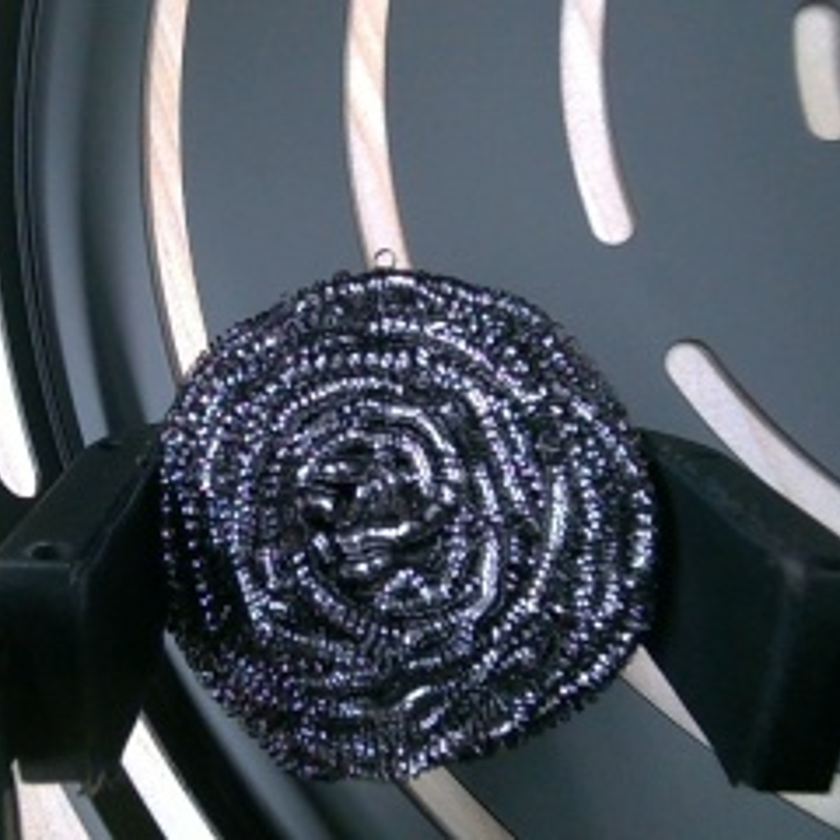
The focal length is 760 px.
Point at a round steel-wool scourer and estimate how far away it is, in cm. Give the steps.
Location: (407, 488)
Opposite edges: (398, 270), (419, 770)
Span in the image = √((419 − 398)² + (770 − 270)²) = 500 px
Real span ≈ 4.9 cm
Distance from the camera = focal length × real span ÷ span in the image = 760 × 4.9 ÷ 500 = 7.4 cm
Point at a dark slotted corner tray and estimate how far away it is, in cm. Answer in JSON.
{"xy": [778, 211], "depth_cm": 12.9}
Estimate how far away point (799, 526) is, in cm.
6.9
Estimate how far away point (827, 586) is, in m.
0.06
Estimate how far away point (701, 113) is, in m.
0.13
